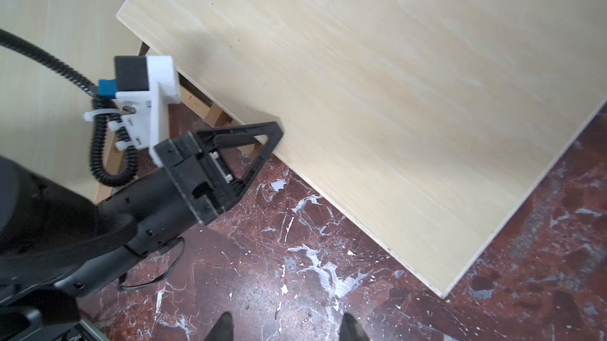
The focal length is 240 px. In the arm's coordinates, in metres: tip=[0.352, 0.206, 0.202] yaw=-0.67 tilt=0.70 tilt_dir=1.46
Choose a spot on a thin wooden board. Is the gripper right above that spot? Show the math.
Thin wooden board: at (432, 85)
Going straight down, the gripper lands at: (356, 253)
Error right in the picture ≈ 0.078 m
Error up in the picture ≈ 0.148 m
Picture right, in the arm's axes = (cos(yaw), sin(yaw)) = (cos(-0.67), sin(-0.67)) = (0.784, -0.621)
Picture up, in the arm's axes = (-sin(yaw), cos(yaw)) = (0.621, 0.784)
Move = error right × picture right + error up × picture up = 0.078 × (0.784, -0.621) + 0.148 × (0.621, 0.784) = (0.153, 0.068) m
New position = tip + move = (0.352, 0.206) + (0.153, 0.068) = (0.505, 0.274) m
Distance to move = √(0.153² + 0.068²) = 0.167 m
Lined up (within 0.02 m)? 0.167 ≥ 0.02, so no
